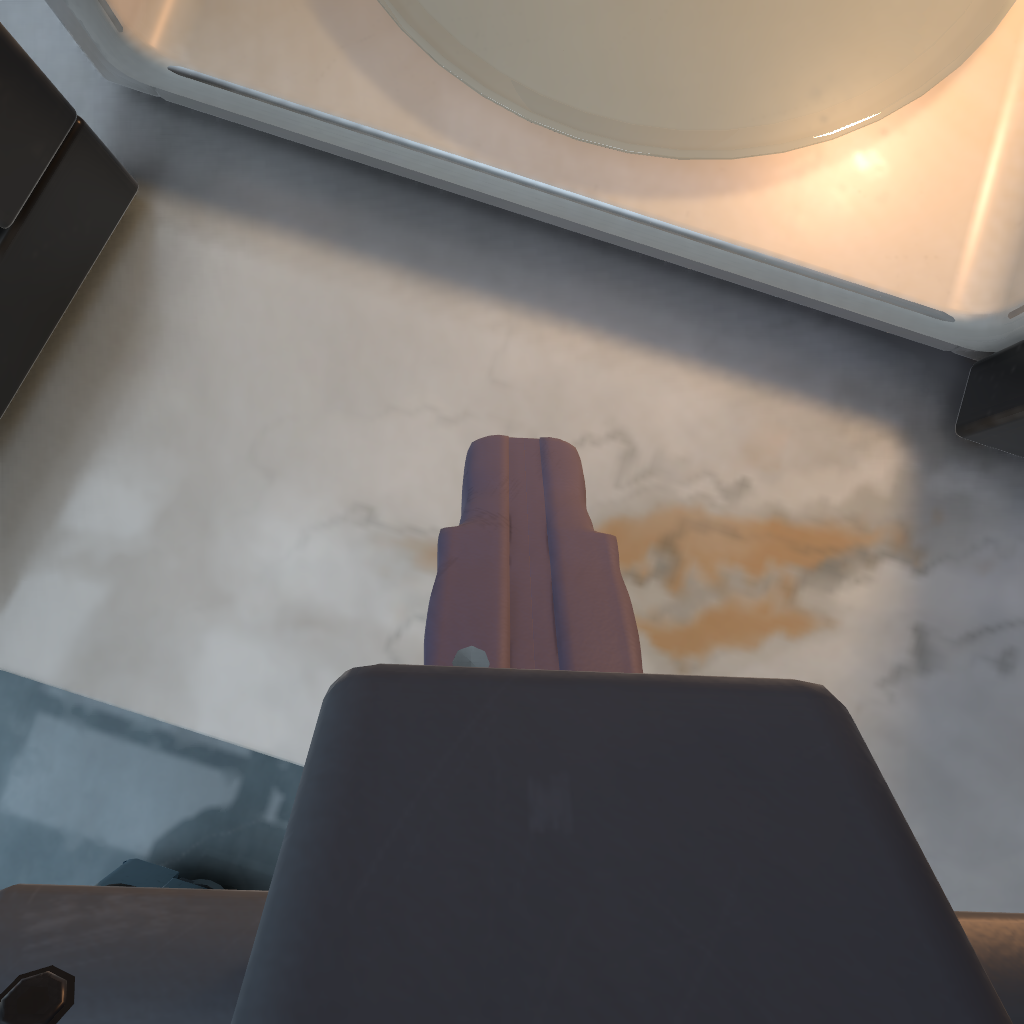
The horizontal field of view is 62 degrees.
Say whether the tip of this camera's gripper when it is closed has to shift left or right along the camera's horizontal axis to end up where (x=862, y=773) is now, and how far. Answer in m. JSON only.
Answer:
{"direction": "right", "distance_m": 0.017}

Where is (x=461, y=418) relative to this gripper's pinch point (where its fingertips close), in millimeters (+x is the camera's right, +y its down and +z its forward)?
(-21, -29, 160)

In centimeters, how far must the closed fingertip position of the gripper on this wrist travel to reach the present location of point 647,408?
17.4

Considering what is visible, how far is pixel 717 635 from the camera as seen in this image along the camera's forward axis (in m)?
0.32

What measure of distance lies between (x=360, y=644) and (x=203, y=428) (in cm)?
10.3

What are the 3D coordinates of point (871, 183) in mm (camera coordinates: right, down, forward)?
(127, -116, 299)

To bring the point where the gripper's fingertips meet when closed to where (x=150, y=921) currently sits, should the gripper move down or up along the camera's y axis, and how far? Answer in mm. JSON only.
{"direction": "down", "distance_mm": 36}

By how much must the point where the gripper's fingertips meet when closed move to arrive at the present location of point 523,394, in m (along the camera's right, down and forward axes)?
(0.003, -0.039, 0.162)

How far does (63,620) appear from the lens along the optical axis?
1.040ft

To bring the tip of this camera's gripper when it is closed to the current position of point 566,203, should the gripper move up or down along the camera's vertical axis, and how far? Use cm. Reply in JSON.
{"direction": "up", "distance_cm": 10.2}

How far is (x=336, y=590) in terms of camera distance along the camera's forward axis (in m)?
0.32

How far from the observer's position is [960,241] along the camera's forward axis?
298mm

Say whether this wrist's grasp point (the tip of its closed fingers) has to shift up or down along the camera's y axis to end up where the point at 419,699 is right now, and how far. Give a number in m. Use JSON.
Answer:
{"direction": "down", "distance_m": 0.018}

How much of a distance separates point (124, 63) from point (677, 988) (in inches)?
13.86

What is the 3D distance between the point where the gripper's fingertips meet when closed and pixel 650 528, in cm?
16.7

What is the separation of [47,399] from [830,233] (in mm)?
296

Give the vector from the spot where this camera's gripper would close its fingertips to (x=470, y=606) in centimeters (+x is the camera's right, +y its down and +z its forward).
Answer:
(-0.7, 2.0, -5.7)

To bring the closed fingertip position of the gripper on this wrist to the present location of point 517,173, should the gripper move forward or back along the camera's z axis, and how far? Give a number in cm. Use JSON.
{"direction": "forward", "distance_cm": 12.8}

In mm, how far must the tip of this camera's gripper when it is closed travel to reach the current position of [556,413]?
165

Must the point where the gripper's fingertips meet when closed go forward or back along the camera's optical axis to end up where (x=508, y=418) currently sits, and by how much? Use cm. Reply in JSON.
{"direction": "forward", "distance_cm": 16.1}
